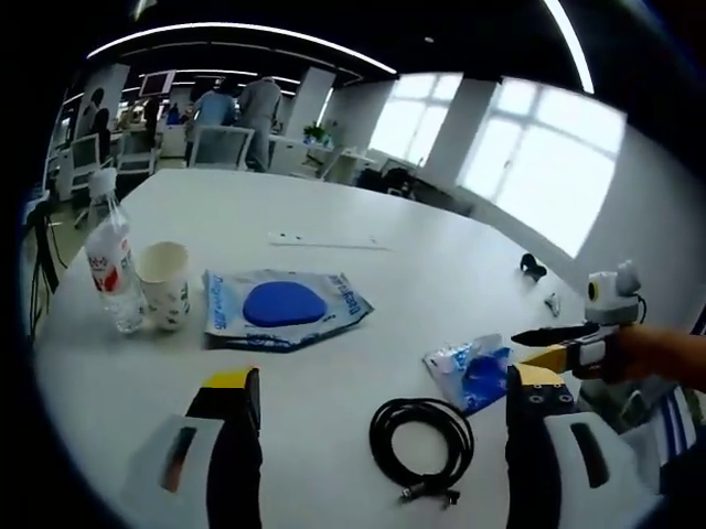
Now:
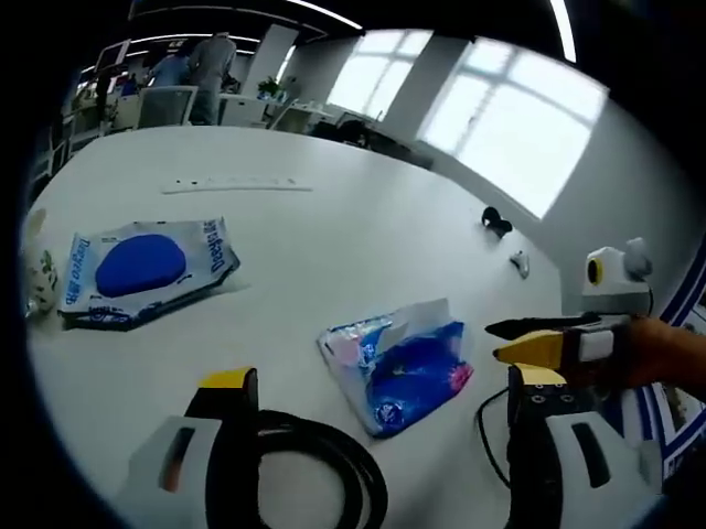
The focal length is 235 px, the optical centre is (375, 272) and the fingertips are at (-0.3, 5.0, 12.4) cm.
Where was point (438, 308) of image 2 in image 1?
[495, 339]
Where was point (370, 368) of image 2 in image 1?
[464, 370]
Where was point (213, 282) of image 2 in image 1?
[354, 321]
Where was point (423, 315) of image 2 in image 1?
[487, 343]
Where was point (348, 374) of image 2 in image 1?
[446, 378]
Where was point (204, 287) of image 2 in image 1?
[348, 324]
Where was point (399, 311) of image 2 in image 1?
[475, 340]
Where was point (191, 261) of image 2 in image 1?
[330, 306]
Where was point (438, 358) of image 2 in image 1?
[494, 370]
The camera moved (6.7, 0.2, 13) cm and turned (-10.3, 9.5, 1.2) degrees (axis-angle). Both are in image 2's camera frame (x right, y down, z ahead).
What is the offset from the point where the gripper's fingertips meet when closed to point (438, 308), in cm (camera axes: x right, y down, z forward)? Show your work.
Same point in image 1: (495, 339)
Lens distortion: too large to triangulate
Estimated depth ≈ 23.0 cm
Right of the camera ≈ 6.3 cm
Down from the camera ≈ 3.6 cm
Offset = (right, down, depth) − fingertips = (6.3, 3.6, 23.0) − (-0.3, 5.0, 12.4) = (6.6, -1.4, 10.6) cm
Between the fingers? no
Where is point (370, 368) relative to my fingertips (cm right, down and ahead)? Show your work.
Same point in image 1: (464, 370)
Lens distortion: too large to triangulate
Estimated depth ≈ 14.8 cm
Right of the camera ≈ -0.4 cm
Down from the camera ≈ 6.4 cm
Offset = (right, down, depth) − fingertips = (-0.4, 6.4, 14.8) − (-0.3, 5.0, 12.4) = (-0.1, 1.4, 2.4) cm
Between the fingers? no
